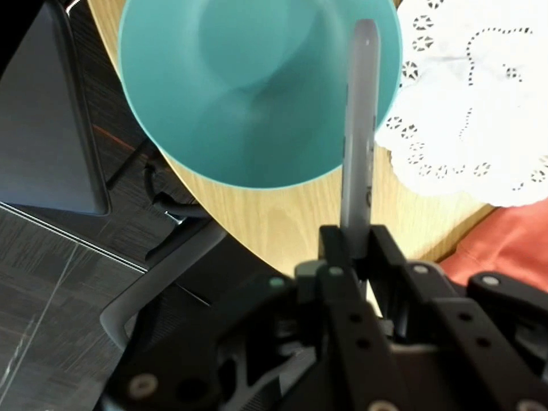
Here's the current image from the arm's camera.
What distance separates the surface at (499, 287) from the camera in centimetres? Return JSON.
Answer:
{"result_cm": 11.6}
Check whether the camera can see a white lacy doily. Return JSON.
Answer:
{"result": true}
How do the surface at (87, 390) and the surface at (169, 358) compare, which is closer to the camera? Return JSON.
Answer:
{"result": "surface at (169, 358)"}
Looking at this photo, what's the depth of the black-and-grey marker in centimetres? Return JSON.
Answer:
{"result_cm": 14.8}
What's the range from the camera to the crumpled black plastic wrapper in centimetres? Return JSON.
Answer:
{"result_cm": null}
